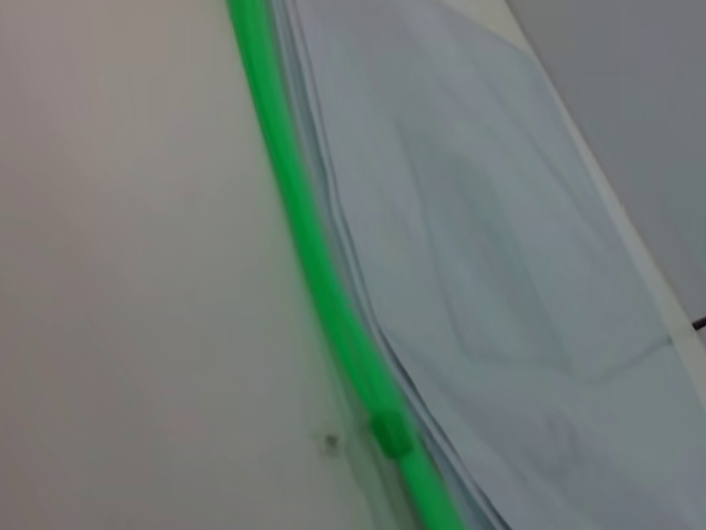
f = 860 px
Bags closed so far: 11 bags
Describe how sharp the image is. Soft and somewhat blurry.
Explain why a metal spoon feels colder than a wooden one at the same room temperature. Metal conducts heat away from your hand faster than wood does.
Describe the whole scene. A bright green strip with a small darker green piece on it runs from the top of the view down to the bottom. To its right is a pale, bluish-white sheet-like material with soft folds, and to its left is a plain light surface. A grey area fills the upper right corner.
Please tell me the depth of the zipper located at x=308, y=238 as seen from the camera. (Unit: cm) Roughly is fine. 25 cm or so.
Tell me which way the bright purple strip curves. The strip is green, not purple.
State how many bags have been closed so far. 11 bags
